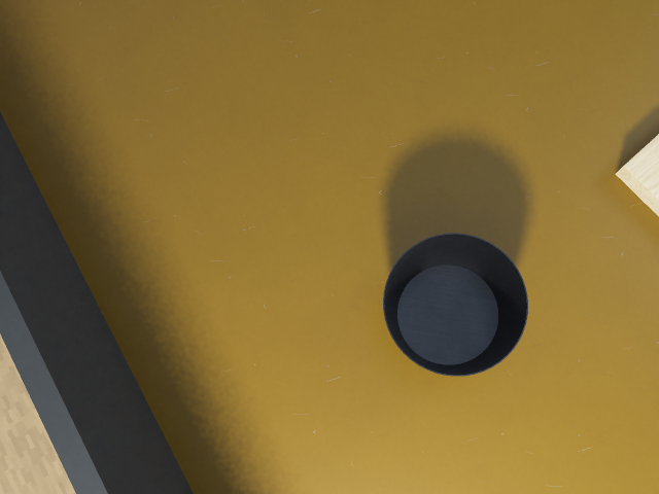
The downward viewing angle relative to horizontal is 78 deg.
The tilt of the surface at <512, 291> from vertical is 10 deg.
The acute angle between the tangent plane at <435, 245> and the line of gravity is 9 deg.
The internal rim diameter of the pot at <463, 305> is 12.8 centimetres.
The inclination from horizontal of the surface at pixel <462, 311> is 0 deg.
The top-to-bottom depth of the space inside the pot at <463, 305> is 8.0 centimetres.
